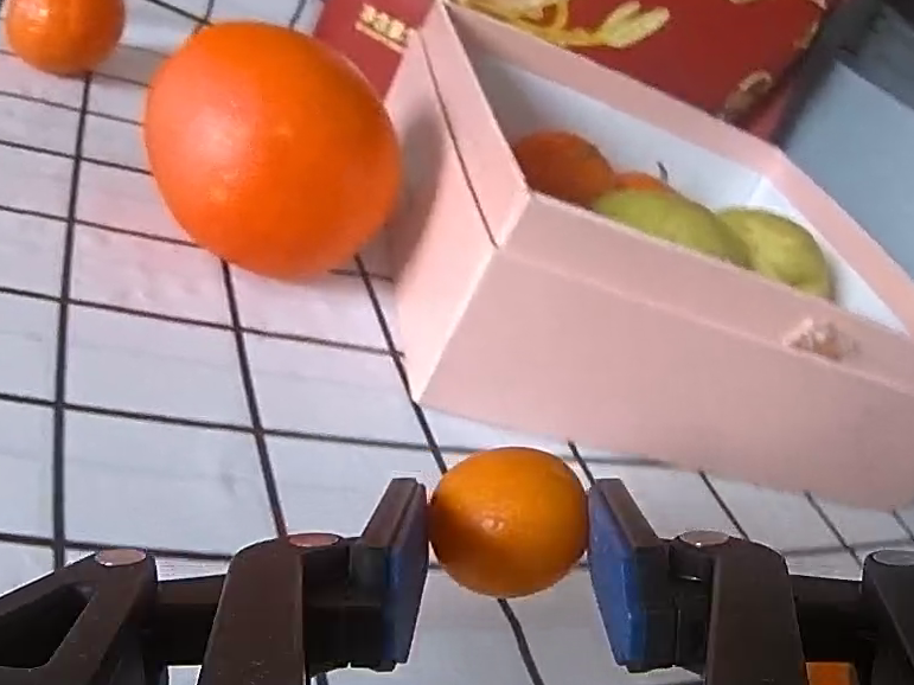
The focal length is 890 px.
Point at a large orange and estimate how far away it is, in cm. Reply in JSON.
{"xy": [269, 142], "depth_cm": 22.8}
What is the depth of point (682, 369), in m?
0.25
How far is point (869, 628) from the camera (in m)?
0.08
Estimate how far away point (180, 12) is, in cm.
38.8
